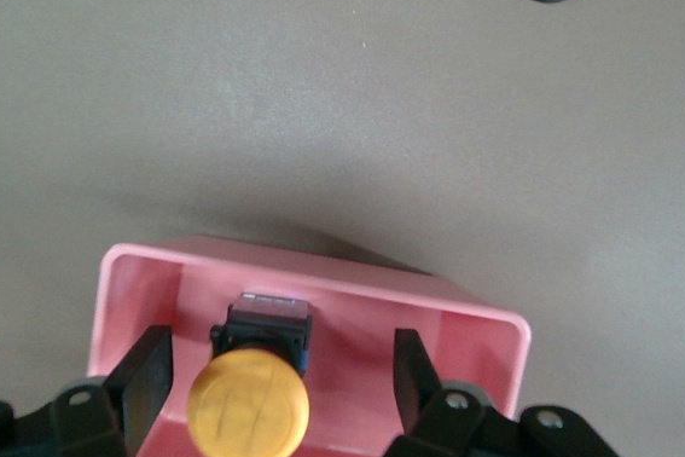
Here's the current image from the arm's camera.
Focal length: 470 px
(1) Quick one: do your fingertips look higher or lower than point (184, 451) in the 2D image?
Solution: higher
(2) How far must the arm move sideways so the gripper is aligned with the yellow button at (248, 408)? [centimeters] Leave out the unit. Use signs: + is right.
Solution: -1.0
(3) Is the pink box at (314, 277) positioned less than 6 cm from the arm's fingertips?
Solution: yes
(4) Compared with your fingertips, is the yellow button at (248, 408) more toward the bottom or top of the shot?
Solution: bottom
